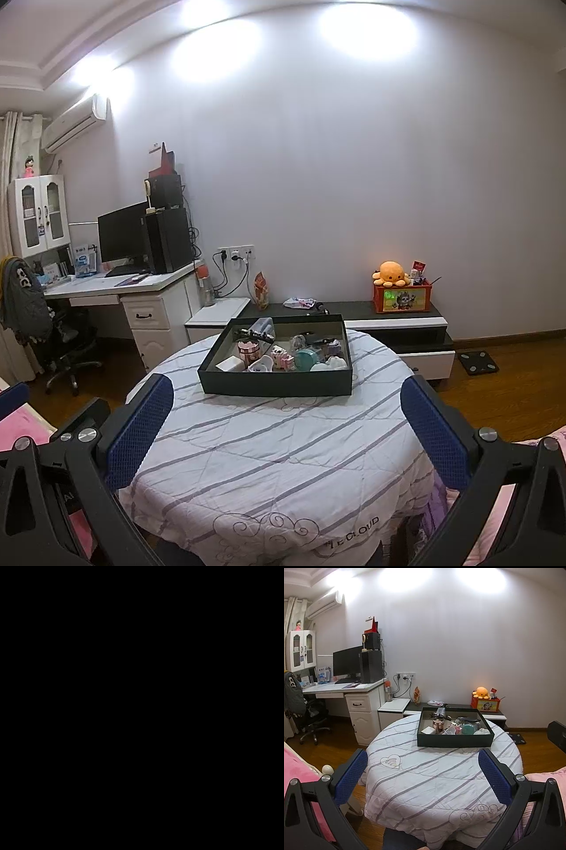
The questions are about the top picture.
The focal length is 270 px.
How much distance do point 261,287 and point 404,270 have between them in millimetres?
906

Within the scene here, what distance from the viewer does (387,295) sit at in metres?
1.431

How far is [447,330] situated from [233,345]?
162.3 centimetres

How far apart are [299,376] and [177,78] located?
2.109 meters

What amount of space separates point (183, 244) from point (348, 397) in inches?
57.90

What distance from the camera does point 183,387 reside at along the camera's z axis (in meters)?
0.497

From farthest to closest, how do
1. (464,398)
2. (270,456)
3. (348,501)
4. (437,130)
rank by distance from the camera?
(437,130), (464,398), (270,456), (348,501)

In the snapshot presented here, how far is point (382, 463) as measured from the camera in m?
0.285

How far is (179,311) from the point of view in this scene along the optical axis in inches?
58.31

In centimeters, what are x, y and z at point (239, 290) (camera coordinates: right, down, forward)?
(-28.8, 5.1, 181.2)

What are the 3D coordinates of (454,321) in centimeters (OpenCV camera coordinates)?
(119.9, 25.5, 161.3)

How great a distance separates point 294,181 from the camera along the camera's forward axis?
156.1cm

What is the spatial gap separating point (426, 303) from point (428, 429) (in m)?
1.524

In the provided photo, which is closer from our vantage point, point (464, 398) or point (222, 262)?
point (464, 398)

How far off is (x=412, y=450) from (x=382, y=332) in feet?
3.549

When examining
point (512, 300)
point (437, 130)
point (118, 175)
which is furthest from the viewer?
point (118, 175)

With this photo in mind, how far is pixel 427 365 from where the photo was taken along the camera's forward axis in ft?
4.211

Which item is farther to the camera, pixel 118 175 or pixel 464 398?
pixel 118 175

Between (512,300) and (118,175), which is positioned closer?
(512,300)

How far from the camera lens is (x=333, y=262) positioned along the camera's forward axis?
5.459ft

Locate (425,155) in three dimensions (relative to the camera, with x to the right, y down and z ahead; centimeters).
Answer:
(86.6, -79.7, 137.0)

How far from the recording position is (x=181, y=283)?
1.525 meters

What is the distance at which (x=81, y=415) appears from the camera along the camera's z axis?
10.7cm
